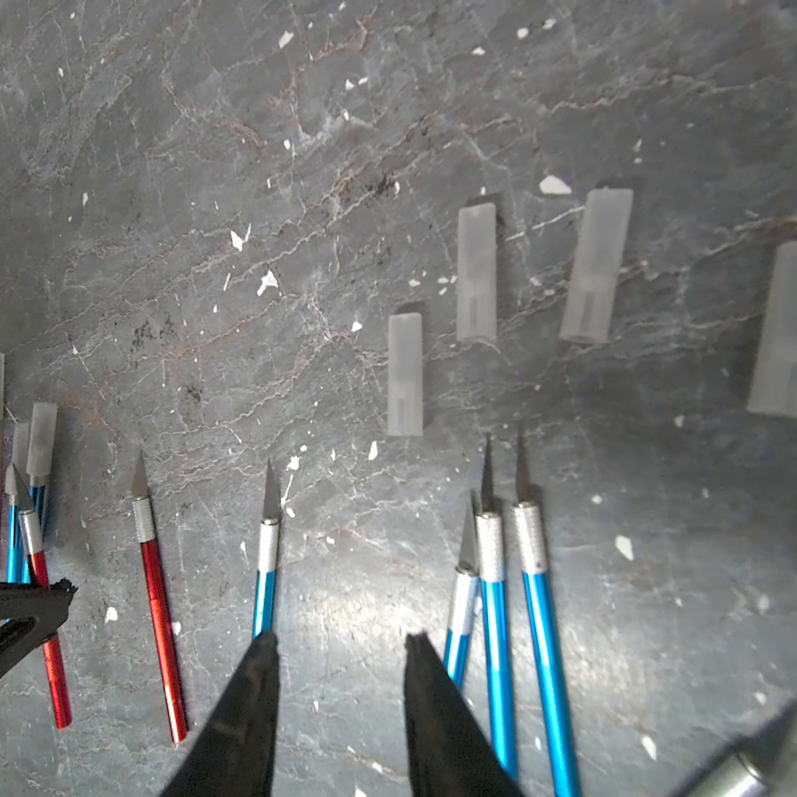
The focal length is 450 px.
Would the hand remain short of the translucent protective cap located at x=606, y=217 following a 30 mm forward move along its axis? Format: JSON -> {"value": true}
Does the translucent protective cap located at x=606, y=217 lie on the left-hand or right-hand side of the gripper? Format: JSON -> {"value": "right"}
